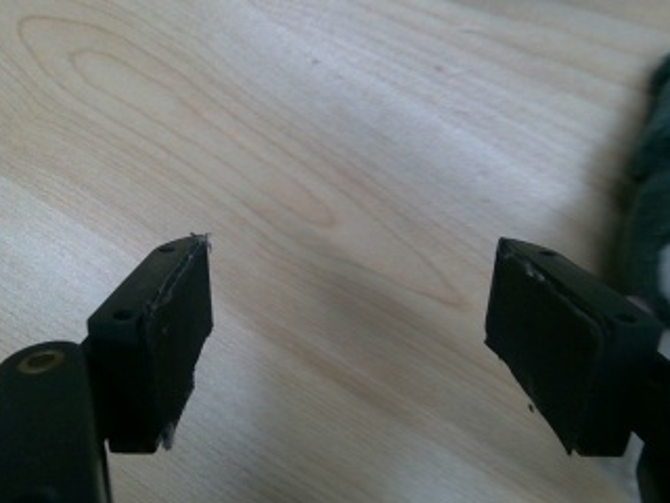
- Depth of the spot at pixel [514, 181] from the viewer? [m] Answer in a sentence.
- Seen from the camera, the spot at pixel [514, 181] lies at a depth of 0.149 metres.
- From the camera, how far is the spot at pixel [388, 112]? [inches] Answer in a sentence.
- The distance from the camera to the spot at pixel [388, 112] is 5.9 inches.
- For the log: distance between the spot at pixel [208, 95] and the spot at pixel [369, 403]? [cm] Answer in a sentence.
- Taking depth into account, the spot at pixel [208, 95] and the spot at pixel [369, 403] are 11.2 centimetres apart.
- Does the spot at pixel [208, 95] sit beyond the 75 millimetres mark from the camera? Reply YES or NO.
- YES
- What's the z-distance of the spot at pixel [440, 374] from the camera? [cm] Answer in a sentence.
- Looking through the camera, the spot at pixel [440, 374] is about 14.5 centimetres away.
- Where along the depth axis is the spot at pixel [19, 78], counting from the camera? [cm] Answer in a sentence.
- From the viewpoint of this photo, the spot at pixel [19, 78] is 14.6 centimetres away.
